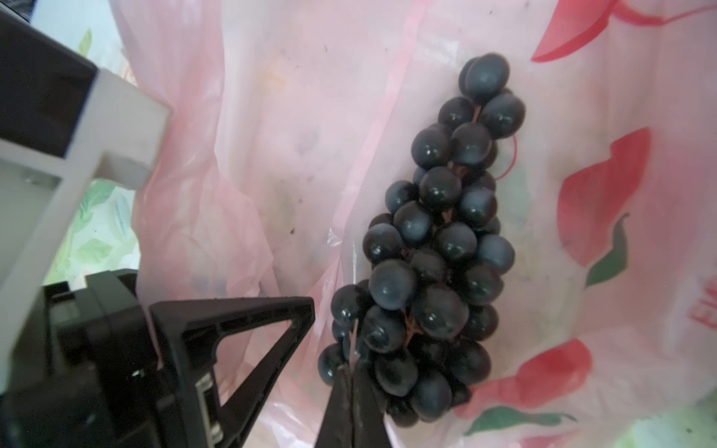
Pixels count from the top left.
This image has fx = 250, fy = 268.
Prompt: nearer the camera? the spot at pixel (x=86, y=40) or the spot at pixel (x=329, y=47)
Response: spot at pixel (x=329, y=47)

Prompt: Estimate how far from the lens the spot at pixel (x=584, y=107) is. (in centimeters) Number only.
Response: 12.8

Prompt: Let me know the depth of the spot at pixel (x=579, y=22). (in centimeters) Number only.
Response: 12.9

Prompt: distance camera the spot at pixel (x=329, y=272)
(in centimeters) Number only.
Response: 16.5

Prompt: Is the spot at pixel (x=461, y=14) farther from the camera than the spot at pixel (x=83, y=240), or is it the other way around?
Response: spot at pixel (x=83, y=240)

